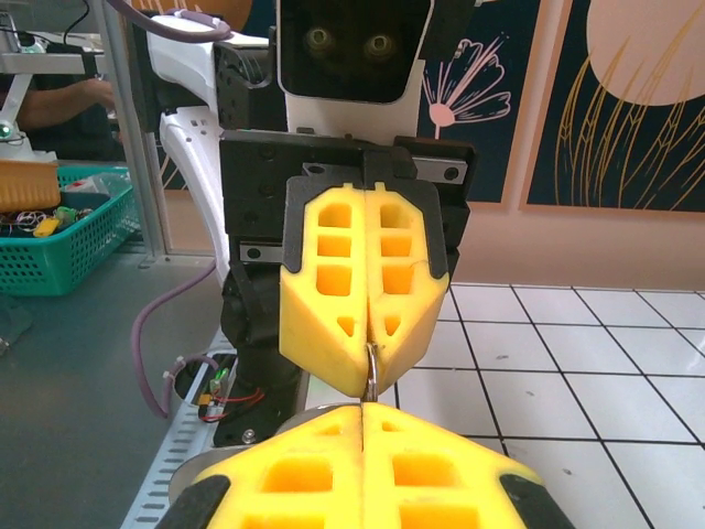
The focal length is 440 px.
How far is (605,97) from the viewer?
2.093 feet

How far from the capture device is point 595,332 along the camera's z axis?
59.2 cm

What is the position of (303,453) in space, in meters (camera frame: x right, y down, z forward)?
(-0.008, 0.030, 0.071)

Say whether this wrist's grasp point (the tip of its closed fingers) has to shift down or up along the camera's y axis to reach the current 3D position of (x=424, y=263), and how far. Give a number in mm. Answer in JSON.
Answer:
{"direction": "up", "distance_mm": 36}

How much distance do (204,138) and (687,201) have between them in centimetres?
75.0

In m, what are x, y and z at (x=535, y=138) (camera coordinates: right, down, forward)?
(0.283, -0.202, 0.667)

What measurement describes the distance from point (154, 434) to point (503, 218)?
0.593 meters

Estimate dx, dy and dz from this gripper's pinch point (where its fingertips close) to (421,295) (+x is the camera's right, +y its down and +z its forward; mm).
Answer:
(18, -27, 33)

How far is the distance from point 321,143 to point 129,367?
1.481 ft

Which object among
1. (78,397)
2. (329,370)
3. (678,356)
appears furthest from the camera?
(678,356)

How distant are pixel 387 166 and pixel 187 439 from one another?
0.371 meters

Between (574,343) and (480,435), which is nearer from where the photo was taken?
(480,435)

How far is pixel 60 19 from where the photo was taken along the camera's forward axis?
695mm

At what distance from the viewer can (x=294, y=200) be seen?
0.461 ft

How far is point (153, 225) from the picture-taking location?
722mm

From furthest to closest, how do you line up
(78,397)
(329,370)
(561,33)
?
(561,33) → (78,397) → (329,370)

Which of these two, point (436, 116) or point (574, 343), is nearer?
point (574, 343)

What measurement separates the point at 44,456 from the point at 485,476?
0.468 m

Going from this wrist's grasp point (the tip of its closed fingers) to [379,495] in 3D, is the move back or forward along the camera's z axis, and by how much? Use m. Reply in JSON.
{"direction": "back", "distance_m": 0.034}

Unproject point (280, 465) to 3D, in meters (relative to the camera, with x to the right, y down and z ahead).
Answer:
(-0.012, 0.032, 0.070)

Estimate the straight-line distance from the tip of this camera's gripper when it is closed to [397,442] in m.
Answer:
0.021

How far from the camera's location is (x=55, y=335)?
0.547 metres

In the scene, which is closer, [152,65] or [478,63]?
[152,65]

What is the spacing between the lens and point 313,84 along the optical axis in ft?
0.478

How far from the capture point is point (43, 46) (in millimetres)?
713

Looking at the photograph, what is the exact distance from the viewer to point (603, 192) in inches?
27.66

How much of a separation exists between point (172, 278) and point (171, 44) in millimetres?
392
